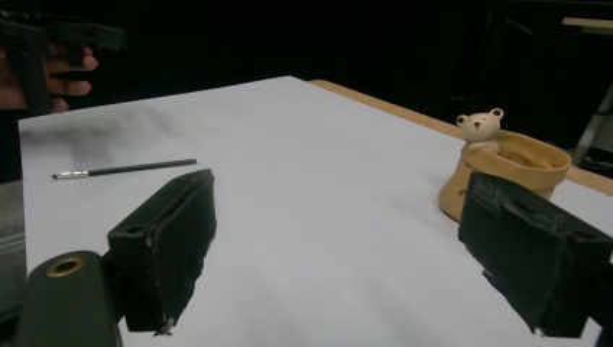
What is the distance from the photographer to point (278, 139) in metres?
0.442

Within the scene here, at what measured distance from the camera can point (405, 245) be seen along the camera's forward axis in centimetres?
27.0

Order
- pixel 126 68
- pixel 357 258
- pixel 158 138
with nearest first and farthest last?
1. pixel 357 258
2. pixel 158 138
3. pixel 126 68

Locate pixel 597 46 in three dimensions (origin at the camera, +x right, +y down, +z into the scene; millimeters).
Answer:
(1482, -641, 1590)

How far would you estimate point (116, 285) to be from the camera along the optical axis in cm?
6.5

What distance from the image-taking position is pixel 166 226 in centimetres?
6.9

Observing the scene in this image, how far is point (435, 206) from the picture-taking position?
0.319 meters

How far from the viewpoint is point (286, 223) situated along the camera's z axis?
29.0 centimetres

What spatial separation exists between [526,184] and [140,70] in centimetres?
112.4

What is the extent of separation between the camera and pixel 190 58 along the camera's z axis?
1120 millimetres

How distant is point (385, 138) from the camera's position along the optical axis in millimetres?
457

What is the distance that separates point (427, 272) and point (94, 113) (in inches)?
21.17

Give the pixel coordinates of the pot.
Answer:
(506, 174)

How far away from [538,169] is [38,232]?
1.352ft

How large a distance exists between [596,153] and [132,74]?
227.2 centimetres

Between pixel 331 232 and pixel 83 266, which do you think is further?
pixel 331 232

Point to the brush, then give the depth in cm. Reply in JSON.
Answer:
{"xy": [123, 169], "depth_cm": 35.7}

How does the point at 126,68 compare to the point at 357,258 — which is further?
the point at 126,68

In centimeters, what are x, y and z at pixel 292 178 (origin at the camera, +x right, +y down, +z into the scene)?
(-1.5, 0.6, 35.7)
